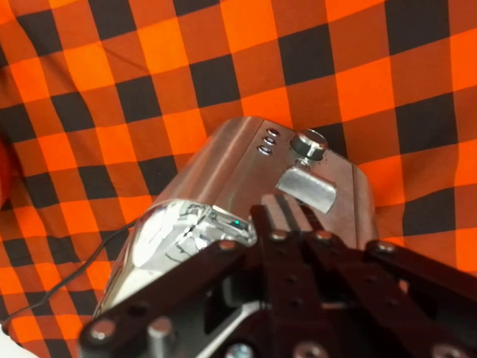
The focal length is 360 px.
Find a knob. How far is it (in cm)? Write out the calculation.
Pixel: (308, 143)
Endpoints: (294, 136), (324, 151)
Size in the image = sqrt((324 - 294)^2 + (151 - 136)^2) = 34 px
Physical size ≈ 2.5 cm
Distance = focal length * physical size / size in the image = 360 * 2.5 / 34 = 26.5 cm
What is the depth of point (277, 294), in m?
0.092
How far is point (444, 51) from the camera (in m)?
0.281
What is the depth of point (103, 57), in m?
0.363
